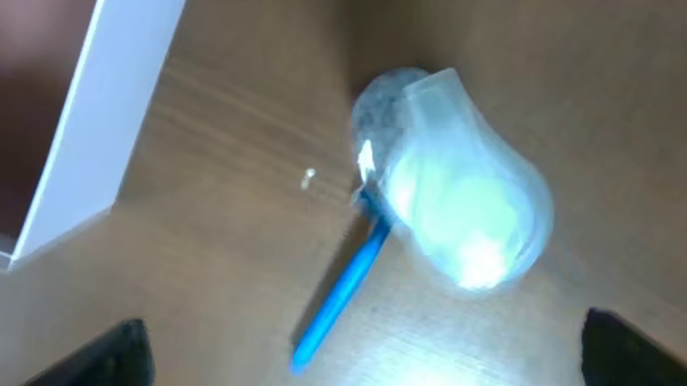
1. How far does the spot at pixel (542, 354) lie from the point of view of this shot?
Roughly 0.323 m.
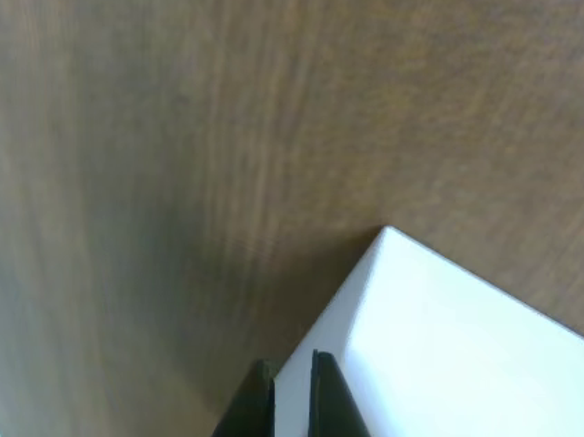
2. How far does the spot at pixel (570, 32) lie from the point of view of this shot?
Roughly 0.121 m.
